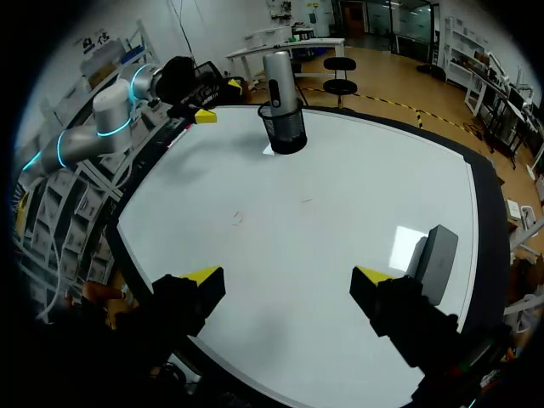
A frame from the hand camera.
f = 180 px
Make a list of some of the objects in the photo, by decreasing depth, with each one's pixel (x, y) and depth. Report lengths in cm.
- black round stool: [338, 87]; 132.4 cm
- black mesh pen holder: [286, 134]; 33.6 cm
- silver cylindrical microphone: [281, 90]; 27.9 cm
- white desk: [288, 234]; 27.6 cm

